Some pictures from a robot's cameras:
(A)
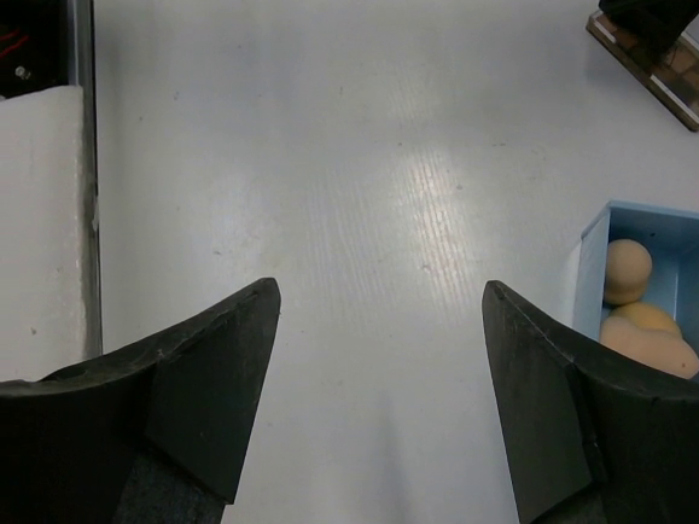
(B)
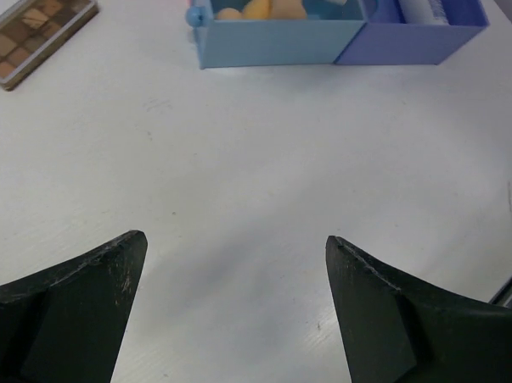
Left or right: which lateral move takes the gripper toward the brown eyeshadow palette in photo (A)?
right

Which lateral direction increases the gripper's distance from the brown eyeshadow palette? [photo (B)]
right

